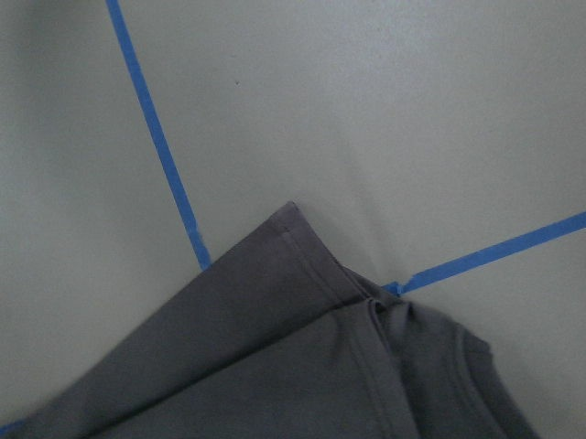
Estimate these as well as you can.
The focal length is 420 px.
Quick one: depth of the spot at (529, 53)? Roughly is fine. -> approx. 29 centimetres
Checking: how far is the spot at (48, 343) from my camera right now? Roughly is fine. -> approx. 34 centimetres
How distant is the spot at (237, 175) from the spot at (182, 393)? Roughly is fine. -> approx. 17 centimetres
Estimate how far from the lens the spot at (89, 170) is. Roughly is fine. -> approx. 34 centimetres
